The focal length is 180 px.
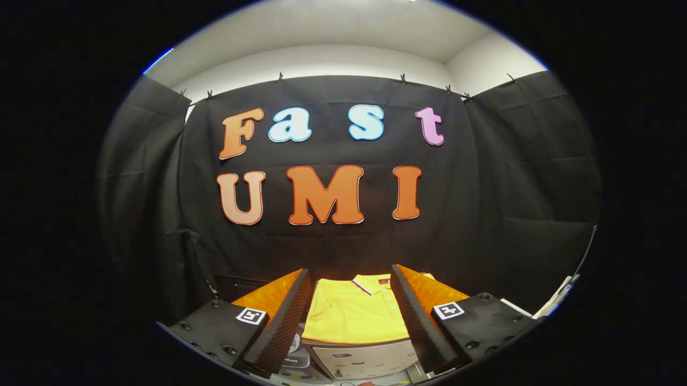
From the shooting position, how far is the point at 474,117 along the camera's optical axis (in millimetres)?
896

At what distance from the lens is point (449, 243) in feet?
3.086

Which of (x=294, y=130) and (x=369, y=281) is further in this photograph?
(x=294, y=130)

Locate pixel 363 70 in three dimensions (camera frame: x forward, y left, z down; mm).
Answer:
(949, -112, -1099)

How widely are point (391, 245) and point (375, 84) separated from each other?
45.58 inches

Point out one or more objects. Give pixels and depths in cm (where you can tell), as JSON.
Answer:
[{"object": "thin white cable", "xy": [561, 295]}, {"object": "black cloth wall", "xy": [483, 214], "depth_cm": 89.8}, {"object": "yellow shirt", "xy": [351, 316], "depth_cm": 34.8}, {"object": "white wall", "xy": [322, 59]}]

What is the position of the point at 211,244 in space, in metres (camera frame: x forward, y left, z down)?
(0.827, 0.862, 0.320)

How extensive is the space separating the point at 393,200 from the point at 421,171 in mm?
257

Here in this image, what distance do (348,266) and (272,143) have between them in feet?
2.866

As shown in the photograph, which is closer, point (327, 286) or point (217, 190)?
point (327, 286)

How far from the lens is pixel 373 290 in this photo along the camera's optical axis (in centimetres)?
46.3

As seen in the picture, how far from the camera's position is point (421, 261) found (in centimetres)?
94.2

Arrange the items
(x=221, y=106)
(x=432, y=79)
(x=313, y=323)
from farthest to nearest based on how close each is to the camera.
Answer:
(x=432, y=79) → (x=221, y=106) → (x=313, y=323)

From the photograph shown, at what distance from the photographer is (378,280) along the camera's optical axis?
20.97 inches

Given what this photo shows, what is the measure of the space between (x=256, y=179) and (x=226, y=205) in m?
0.263

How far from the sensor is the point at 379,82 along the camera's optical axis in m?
0.913

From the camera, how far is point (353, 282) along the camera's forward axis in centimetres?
52.2

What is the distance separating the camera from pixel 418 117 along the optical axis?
92.0 centimetres
